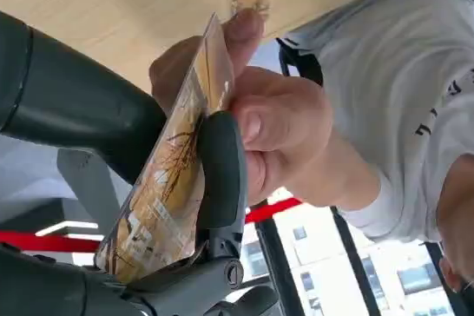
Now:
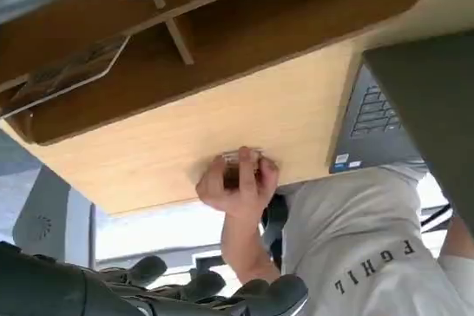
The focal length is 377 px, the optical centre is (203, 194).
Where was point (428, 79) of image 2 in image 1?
out of view
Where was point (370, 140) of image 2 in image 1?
out of view
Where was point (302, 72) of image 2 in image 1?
out of view
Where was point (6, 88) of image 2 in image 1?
out of view
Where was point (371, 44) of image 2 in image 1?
out of view
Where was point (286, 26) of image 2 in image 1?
out of view
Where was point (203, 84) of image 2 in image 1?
out of view
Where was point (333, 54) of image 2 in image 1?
out of view
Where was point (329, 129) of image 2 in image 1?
out of view
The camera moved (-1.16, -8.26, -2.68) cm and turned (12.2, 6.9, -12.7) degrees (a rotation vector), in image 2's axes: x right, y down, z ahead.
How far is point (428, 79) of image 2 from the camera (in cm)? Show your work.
Same point in image 1: out of view, so can't triangulate
Depth by eye ~ 30.7 cm
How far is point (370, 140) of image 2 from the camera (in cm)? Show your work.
Same point in image 1: out of view, so can't triangulate
Depth by eye ~ 49.8 cm
